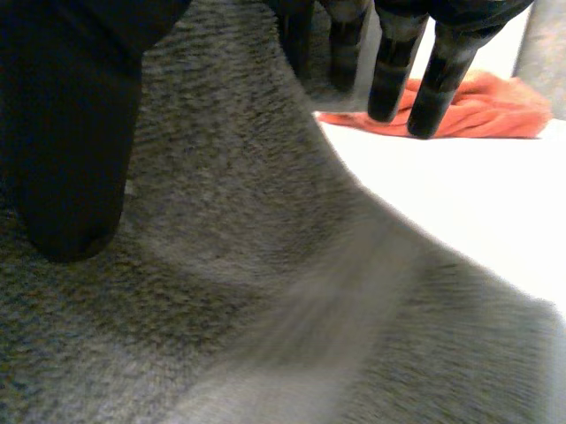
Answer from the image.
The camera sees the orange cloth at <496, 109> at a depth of 17.9 in.
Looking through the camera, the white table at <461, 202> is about 10.8 in away.
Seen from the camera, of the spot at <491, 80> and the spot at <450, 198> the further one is the spot at <491, 80>.
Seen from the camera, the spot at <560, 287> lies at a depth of 7.1 in.
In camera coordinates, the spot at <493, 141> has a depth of 17.2 in.
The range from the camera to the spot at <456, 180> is 12.4 in.
